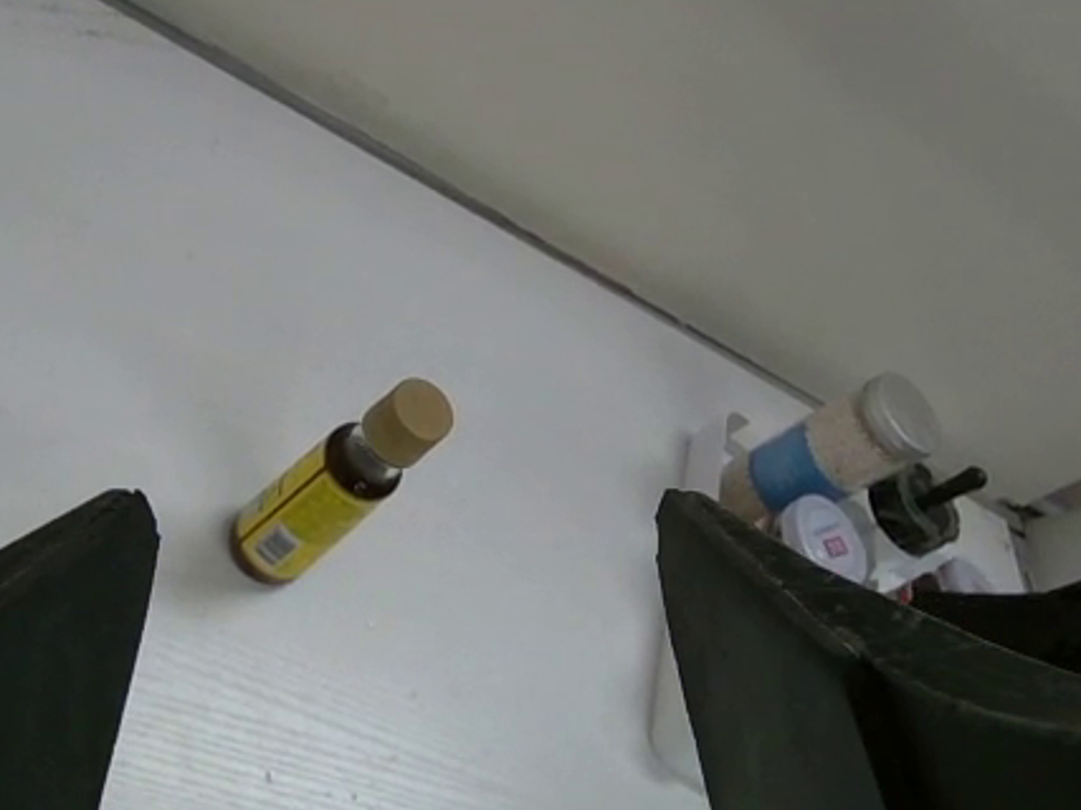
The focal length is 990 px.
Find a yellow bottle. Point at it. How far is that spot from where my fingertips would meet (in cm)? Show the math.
Where the fingertips would meet: pixel (403, 510), depth ≈ 14.9 cm
Yellow bottle: pixel (348, 474), depth ≈ 40.8 cm
Ahead = object depth - fingertip depth = 40.8 - 14.9 = 25.9 cm
Right of the fingertips ≈ -3.3 cm
Down from the fingertips ≈ 1.4 cm
Total distance = sqrt(ahead^2 + right^2 + down^2) = sqrt(25.9^2 + (-3.3)^2 + 1.4^2) = 26.1 cm
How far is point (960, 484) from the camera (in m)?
0.629
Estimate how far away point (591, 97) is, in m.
0.658
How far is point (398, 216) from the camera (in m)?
0.668
